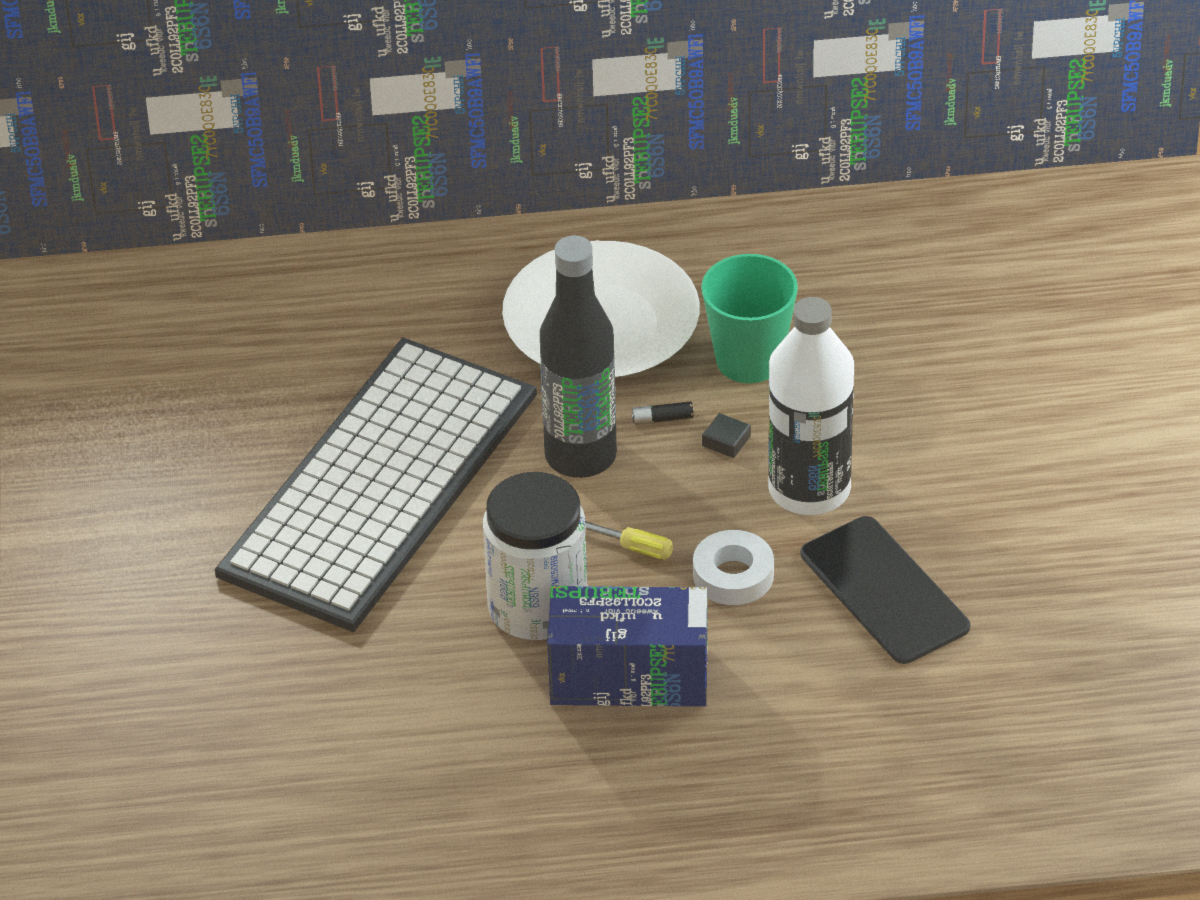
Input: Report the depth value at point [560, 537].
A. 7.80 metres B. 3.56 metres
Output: B
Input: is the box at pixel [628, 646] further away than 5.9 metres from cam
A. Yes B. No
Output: B
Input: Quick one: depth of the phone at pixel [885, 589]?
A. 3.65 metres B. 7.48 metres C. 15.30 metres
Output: A
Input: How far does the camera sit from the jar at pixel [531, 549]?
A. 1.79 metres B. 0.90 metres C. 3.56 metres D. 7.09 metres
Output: C
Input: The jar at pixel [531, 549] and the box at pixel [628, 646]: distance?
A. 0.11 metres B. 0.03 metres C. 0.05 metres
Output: A
